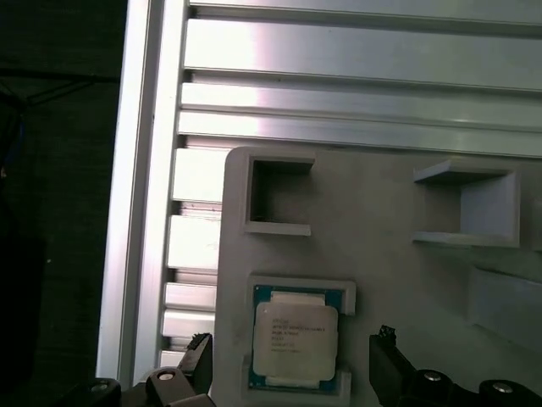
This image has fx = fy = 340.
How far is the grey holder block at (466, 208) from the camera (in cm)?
15.3
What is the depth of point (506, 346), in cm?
18.5
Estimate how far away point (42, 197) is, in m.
1.055
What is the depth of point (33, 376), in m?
1.036
